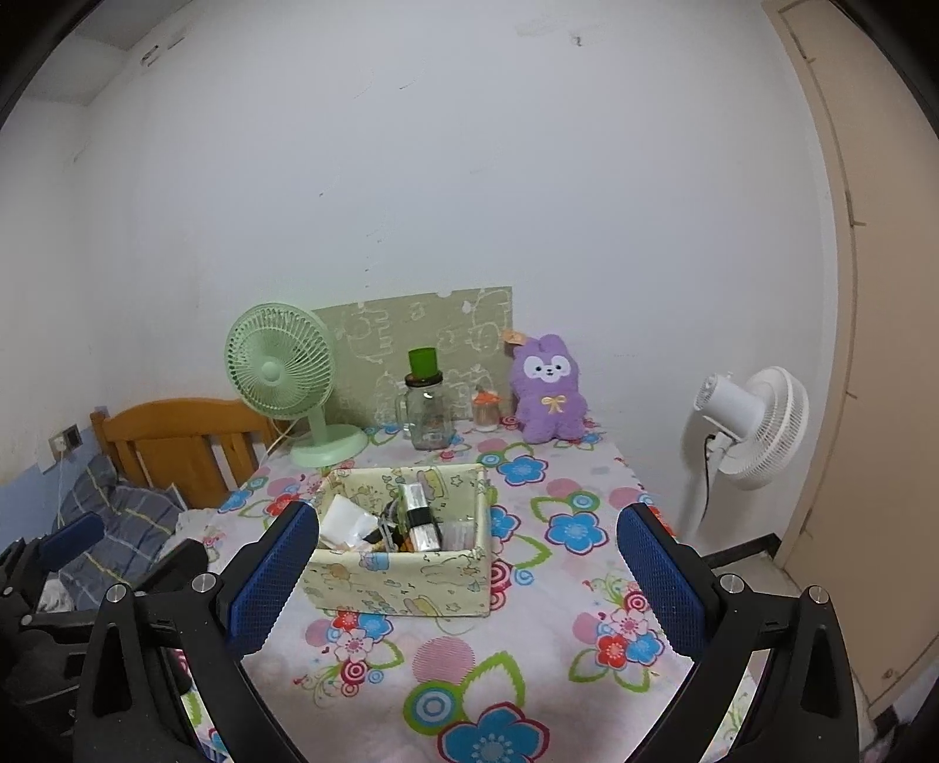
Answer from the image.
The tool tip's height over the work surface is 23.4 centimeters.
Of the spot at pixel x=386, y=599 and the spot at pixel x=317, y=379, the spot at pixel x=386, y=599 is lower.
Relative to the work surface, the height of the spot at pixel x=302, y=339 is 24.9 centimeters.
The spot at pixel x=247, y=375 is 20.4 centimeters above the work surface.
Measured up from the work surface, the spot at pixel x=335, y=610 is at 0.0 centimeters.
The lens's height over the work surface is 31.2 centimeters.
